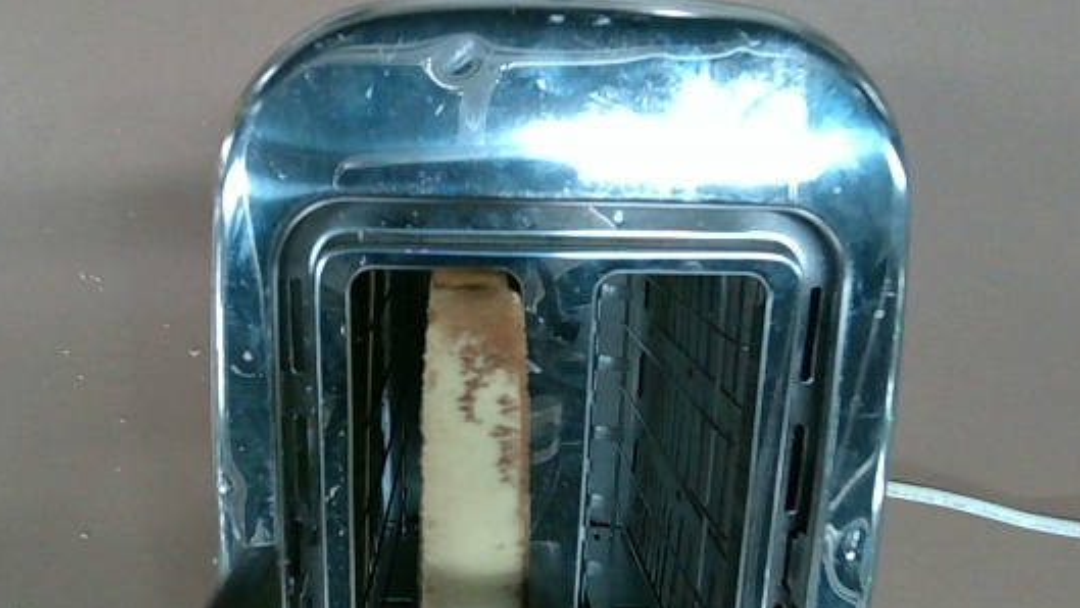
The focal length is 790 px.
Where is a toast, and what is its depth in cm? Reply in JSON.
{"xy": [472, 515], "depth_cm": 14.0}
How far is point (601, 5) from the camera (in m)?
0.159
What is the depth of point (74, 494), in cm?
37.4
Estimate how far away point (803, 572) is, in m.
0.181
